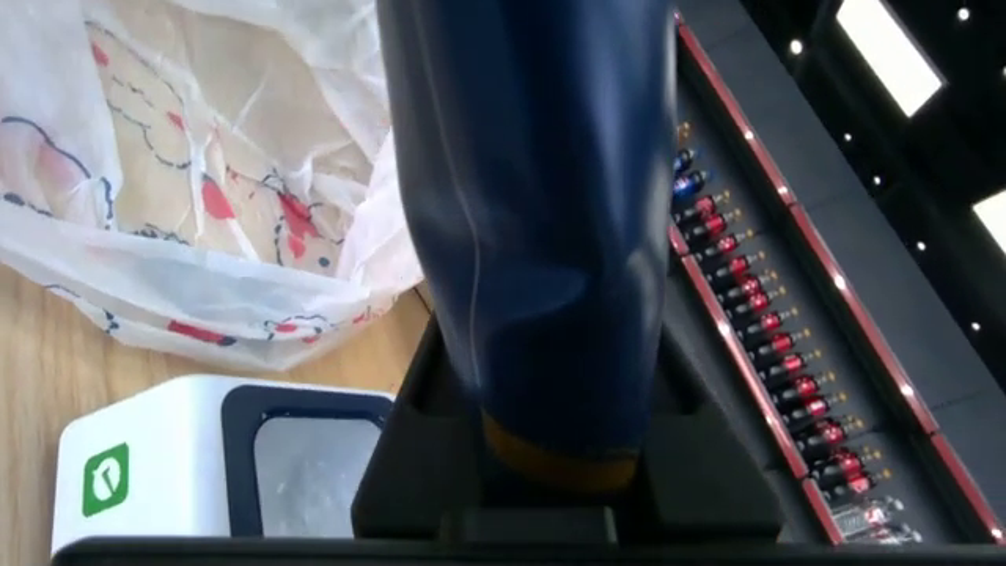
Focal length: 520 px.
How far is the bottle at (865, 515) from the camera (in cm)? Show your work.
Physical span ≈ 23.4 cm
Edge pixels: (836, 526), (903, 503)
Span in pixels = √((903 - 836)² + (526 - 503)²) = 71 px
Depth = focal length · physical span / span in pixels = 520 · 23.4 / 71 = 171.4 cm
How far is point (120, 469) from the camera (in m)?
0.16
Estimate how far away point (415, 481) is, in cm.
6.9
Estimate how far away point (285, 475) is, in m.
0.18
